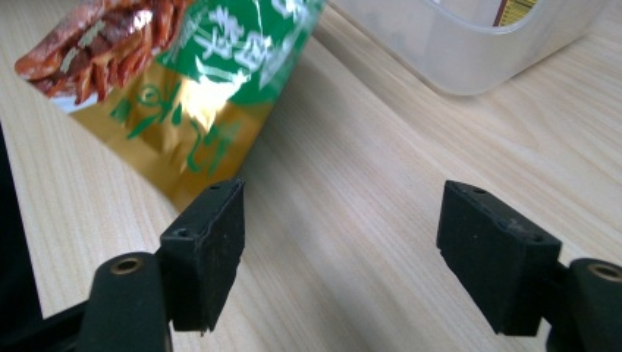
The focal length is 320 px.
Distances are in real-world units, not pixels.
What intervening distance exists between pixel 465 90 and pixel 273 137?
11.0 cm

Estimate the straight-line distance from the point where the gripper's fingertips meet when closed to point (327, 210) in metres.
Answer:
0.043

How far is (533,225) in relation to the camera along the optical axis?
2.75 inches

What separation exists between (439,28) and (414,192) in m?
0.081

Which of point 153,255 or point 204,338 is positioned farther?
point 204,338

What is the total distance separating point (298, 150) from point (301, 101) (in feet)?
0.116

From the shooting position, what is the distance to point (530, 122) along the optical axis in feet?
0.567

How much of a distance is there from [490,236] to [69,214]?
189 millimetres

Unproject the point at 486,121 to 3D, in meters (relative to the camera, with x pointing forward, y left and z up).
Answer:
(0.175, -0.098, 0.031)

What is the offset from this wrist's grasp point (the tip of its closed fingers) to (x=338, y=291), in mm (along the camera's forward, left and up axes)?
(24, -3, -41)

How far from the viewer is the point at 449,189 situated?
3.55 inches

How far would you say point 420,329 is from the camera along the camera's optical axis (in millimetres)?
127

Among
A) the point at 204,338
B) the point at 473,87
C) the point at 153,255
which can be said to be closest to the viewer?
the point at 153,255

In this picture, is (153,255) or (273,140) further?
(273,140)

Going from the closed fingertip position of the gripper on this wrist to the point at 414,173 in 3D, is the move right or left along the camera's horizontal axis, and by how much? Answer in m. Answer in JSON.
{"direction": "right", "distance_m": 0.044}

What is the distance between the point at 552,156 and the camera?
16.1cm

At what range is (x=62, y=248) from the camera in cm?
15.4

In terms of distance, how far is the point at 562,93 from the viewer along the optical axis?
0.595ft

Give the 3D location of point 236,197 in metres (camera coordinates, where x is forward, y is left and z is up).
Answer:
(0.088, 0.020, -0.006)

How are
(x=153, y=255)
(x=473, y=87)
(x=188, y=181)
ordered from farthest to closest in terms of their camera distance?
(x=473, y=87) > (x=188, y=181) > (x=153, y=255)

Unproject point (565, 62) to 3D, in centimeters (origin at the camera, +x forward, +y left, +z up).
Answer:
(19.3, -15.6, 7.0)

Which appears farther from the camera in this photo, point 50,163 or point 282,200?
point 50,163

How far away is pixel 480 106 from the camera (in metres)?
0.181

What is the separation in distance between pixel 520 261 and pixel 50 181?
21.7 cm

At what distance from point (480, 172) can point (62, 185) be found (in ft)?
0.727

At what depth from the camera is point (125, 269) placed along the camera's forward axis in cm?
6.4

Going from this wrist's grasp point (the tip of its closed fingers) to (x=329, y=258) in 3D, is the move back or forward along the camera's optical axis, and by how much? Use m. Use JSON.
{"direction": "forward", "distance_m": 0.031}
